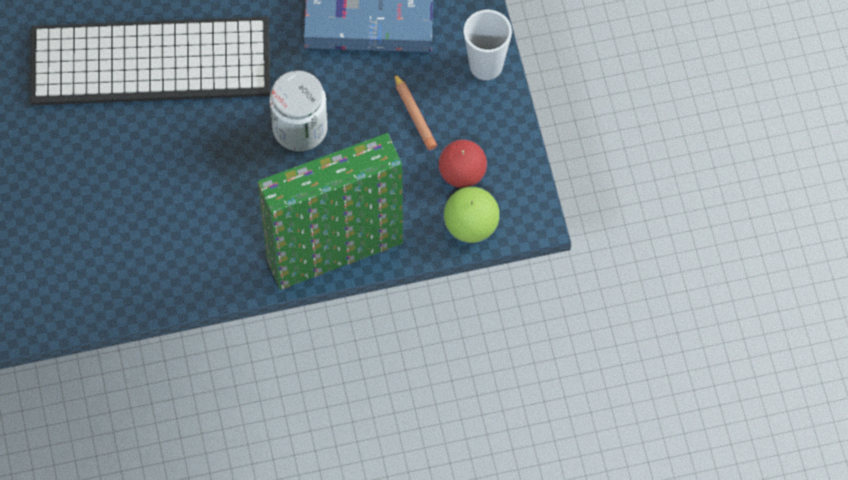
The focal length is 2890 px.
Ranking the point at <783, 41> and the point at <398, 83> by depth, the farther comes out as the point at <783, 41>.
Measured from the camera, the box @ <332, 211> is 4.02 metres away.
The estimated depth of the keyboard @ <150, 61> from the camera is 4.33 metres.
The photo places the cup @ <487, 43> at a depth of 4.32 metres.
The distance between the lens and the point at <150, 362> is 4.79 metres.
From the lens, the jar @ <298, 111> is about 4.18 metres away.
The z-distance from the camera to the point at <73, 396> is 4.77 metres.
